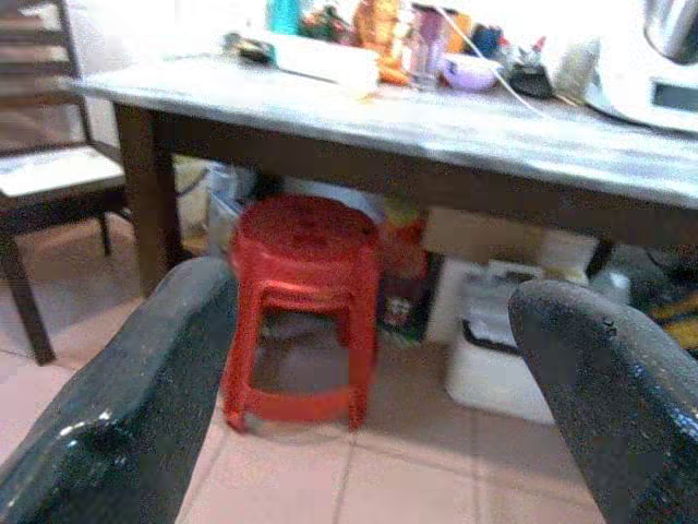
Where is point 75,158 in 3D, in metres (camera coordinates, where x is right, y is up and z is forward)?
(-0.720, 0.260, 1.143)

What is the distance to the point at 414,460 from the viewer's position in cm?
98.8

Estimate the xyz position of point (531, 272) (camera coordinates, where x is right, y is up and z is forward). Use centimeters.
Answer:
(43.7, -3.1, 110.0)

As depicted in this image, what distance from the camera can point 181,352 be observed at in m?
0.070

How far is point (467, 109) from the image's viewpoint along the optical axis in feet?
2.672

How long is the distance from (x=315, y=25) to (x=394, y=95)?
32.5 centimetres

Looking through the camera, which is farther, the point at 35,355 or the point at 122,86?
the point at 35,355

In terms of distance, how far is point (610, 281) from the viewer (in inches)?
46.60

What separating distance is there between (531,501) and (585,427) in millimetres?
1041

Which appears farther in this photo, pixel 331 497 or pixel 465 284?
pixel 465 284

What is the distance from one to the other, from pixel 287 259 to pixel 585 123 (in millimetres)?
614

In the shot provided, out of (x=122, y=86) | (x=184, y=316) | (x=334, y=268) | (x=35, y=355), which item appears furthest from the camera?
(x=35, y=355)

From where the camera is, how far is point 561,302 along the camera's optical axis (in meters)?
0.089

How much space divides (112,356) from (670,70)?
109.9 cm

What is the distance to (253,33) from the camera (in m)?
0.940

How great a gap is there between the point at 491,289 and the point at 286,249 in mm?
555

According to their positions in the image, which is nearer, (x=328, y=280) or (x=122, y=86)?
(x=122, y=86)

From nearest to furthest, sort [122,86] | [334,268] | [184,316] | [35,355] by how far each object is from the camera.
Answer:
[184,316]
[122,86]
[334,268]
[35,355]

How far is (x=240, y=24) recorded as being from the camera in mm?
1165

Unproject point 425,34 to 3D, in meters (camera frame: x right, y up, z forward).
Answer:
(0.137, 0.433, 0.856)

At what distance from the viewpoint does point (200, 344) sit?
7.8cm

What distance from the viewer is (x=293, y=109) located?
0.654 metres

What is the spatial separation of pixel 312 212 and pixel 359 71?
292 millimetres
